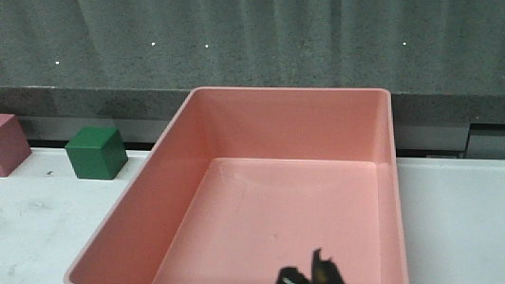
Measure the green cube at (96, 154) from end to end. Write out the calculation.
Physical size ≈ 6.6 cm
Edges: (96, 127), (96, 179)
Size in the image = 179 - 127 = 52 px
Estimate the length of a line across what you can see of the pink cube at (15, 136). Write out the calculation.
Physical size ≈ 6.8 cm
Edges: (15, 116), (15, 167)
Size in the image = 167 - 116 = 51 px
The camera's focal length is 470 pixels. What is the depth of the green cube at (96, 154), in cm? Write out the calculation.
Depth = focal length × physical size / size in the image = 470 × 6.6 / 52 = 59.7 cm
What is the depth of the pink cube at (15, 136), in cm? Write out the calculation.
Depth = focal length × physical size / size in the image = 470 × 6.8 / 51 = 62.7 cm
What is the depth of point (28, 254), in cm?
49.8
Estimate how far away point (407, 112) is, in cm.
58.4
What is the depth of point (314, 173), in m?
0.58
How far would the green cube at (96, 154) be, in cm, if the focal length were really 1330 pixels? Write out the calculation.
Depth = focal length × physical size / size in the image = 1330 × 6.6 / 52 = 168.8 cm
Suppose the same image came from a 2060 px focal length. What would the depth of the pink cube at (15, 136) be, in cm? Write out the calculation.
Depth = focal length × physical size / size in the image = 2060 × 6.8 / 51 = 274.7 cm
